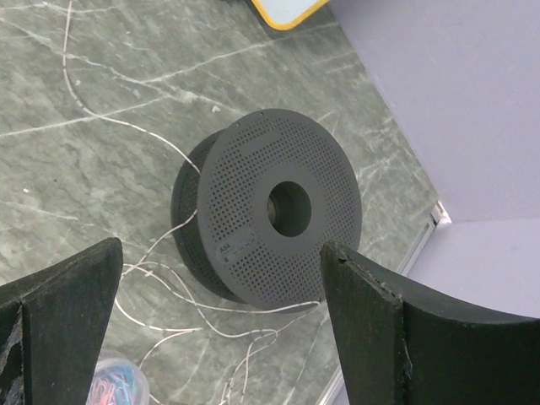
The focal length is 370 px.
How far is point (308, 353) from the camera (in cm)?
43.8
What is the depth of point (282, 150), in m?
0.36
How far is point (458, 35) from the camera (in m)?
0.45
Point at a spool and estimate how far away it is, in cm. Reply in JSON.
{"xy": [284, 208], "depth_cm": 39.7}
